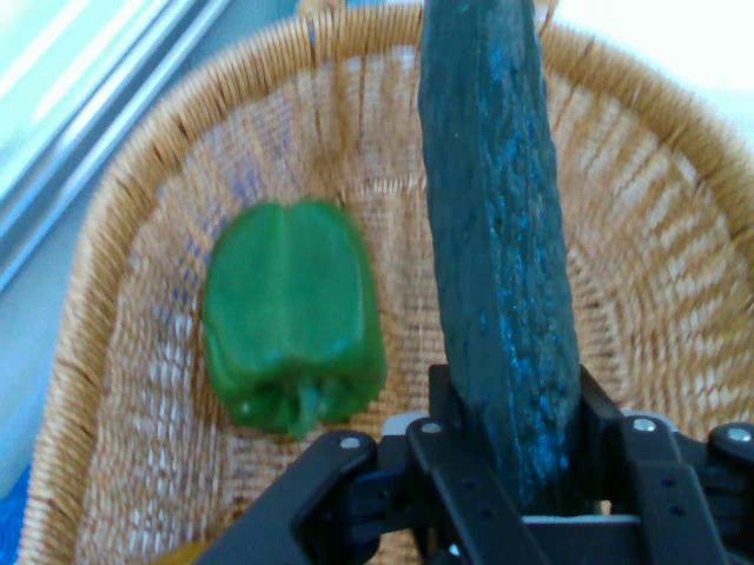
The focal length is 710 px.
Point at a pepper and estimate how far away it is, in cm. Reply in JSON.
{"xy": [292, 316], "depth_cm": 25.4}
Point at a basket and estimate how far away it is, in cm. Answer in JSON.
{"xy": [661, 178], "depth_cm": 30.8}
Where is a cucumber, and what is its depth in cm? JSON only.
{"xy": [502, 236], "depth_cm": 14.5}
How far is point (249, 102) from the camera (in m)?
0.313
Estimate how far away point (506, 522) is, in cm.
10.1
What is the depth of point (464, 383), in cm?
15.0
